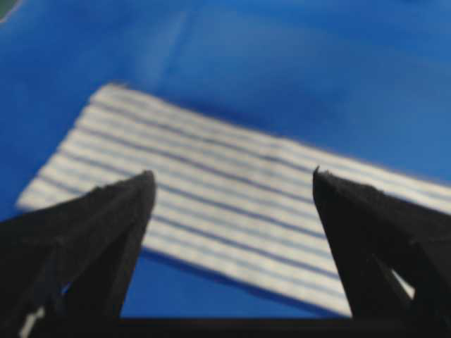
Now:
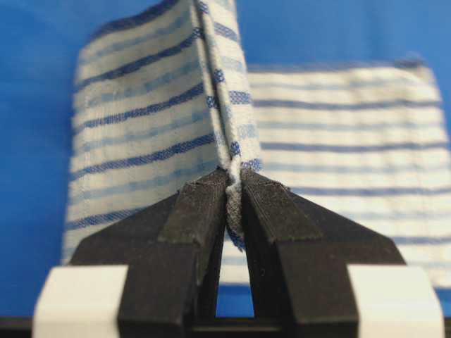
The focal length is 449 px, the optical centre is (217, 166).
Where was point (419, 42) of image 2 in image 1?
out of view
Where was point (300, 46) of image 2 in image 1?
[420, 170]
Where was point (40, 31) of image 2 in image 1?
[235, 112]
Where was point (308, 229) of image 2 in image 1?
on the gripper
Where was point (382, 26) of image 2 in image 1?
out of view
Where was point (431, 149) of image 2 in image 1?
out of view
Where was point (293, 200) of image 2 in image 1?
on the gripper
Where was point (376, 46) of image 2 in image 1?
out of view
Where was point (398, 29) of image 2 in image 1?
out of view
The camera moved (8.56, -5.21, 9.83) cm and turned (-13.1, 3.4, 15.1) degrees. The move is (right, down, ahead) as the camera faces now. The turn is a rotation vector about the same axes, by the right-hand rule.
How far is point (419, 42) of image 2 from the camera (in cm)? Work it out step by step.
Match in image 1: out of view, so can't triangulate
Depth by eye ≈ 29.7 cm
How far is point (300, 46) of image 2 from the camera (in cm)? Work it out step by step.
Match in image 1: (420, 170)
Lens distortion: small
Without the rotation = (420, 170) rotated by (13.1, -3.4, -15.1) degrees = (376, 17)
Parallax in x = 376 − 300 = 76 px
Pixels from centre = 376 − 217 = 159 px
Depth = (focal length × move right − pixels from centre × move ahead) ÷ parallax = (449 × 8.56 − 159 × 9.83) ÷ 76 = (3843.44 − 1562.97) ÷ 76 = 2280.47 ÷ 76 = 30.0 cm
